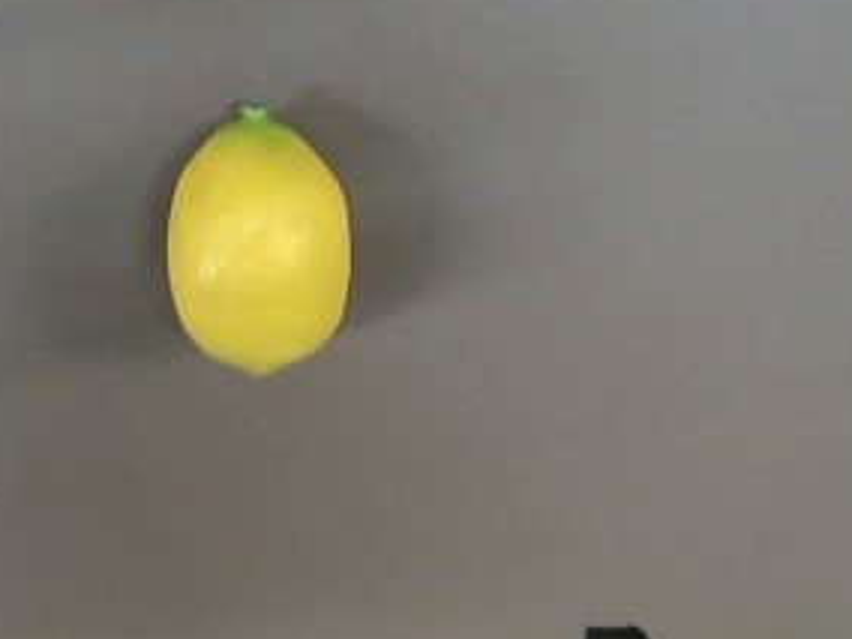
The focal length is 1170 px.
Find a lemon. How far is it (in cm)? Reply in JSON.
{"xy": [259, 217], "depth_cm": 36.7}
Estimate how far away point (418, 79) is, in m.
0.415
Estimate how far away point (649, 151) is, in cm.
41.6
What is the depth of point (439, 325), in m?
0.441
